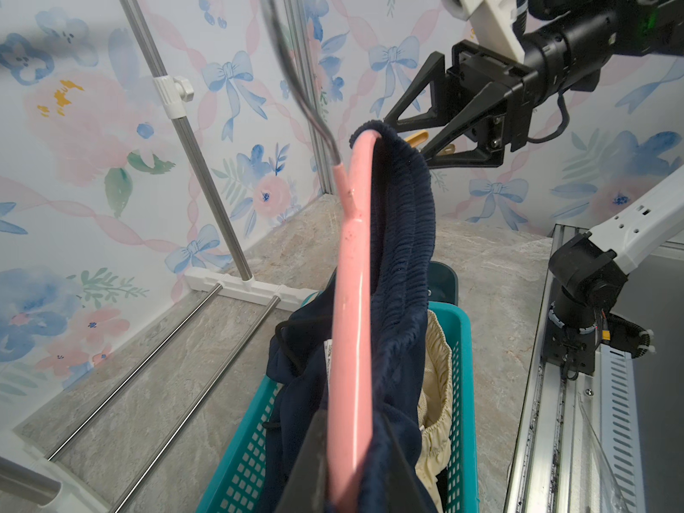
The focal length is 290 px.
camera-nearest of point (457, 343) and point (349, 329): point (349, 329)
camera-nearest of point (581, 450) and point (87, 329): point (581, 450)
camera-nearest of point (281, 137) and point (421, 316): point (421, 316)
